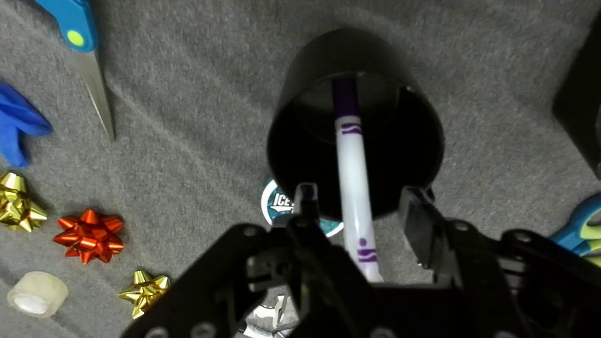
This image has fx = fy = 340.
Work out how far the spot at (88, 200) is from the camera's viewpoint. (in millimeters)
Close to 336 mm.

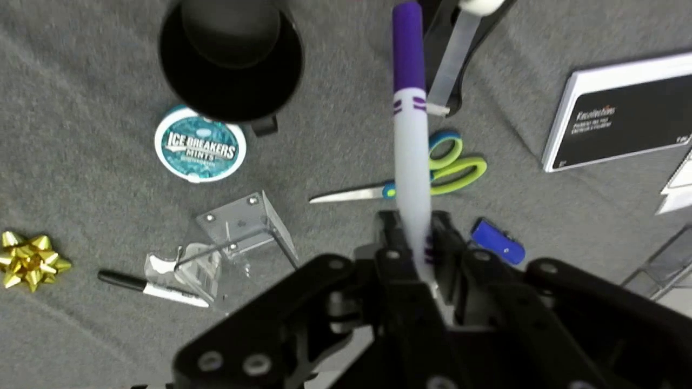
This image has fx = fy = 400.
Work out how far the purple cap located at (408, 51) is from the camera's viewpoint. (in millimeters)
Close to 181 mm.

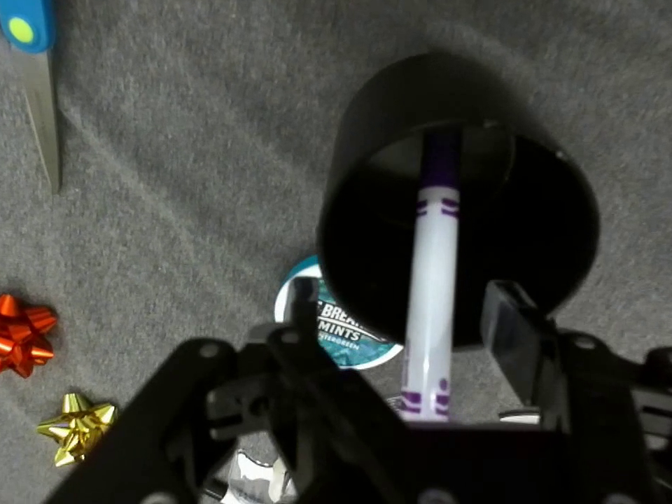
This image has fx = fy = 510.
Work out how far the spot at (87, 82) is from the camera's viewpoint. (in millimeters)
Close to 244 mm.

